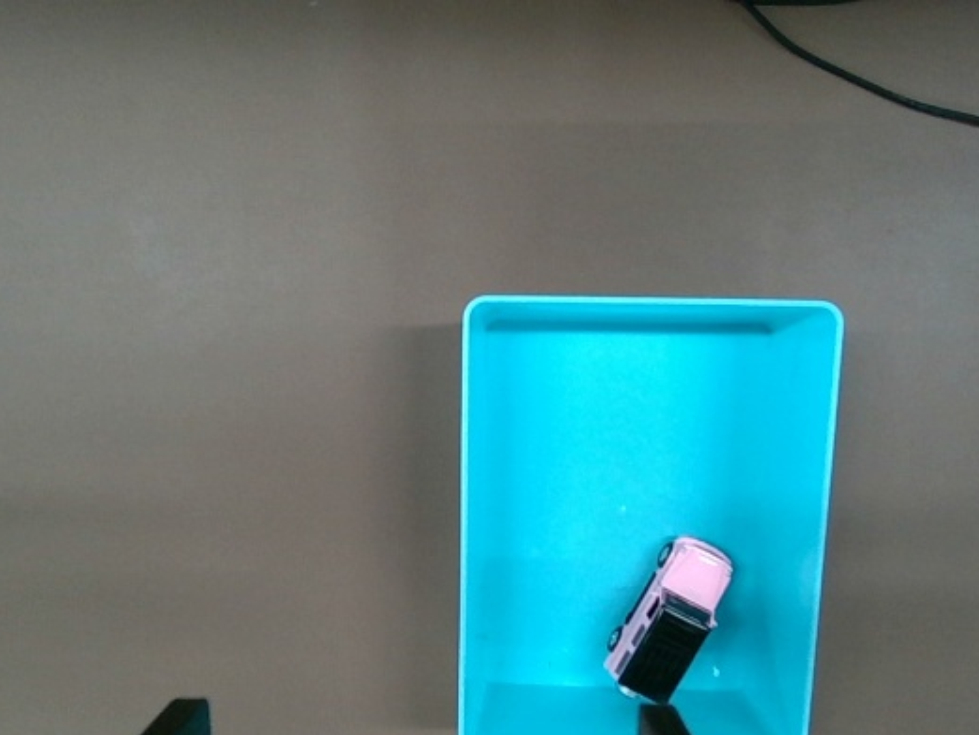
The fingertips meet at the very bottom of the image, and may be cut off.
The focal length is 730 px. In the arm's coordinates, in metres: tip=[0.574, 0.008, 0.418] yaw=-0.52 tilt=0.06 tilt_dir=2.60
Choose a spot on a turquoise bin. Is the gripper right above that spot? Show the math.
Turquoise bin: at (632, 423)
Where the gripper would land: (494, 468)
Gap right in the picture ≈ 0.109 m
Gap up in the picture ≈ 0.033 m
Picture right, in the arm's axes = (cos(yaw), sin(yaw)) = (cos(-0.52), sin(-0.52)) = (0.868, -0.497)
Picture up, in the arm's axes = (-sin(yaw), cos(yaw)) = (0.497, 0.868)
Move = gap right * picture right + gap up * picture up = 0.109 * (0.868, -0.497) + 0.033 * (0.497, 0.868) = (0.111, -0.026) m
New position = tip + move = (0.574, 0.008) + (0.111, -0.026) = (0.685, -0.018) m
Distance to move = sqrt(0.111^2 + (-0.026)^2) = 0.114 m
Lined up (within 0.02 m)? 0.114 >= 0.02, so no
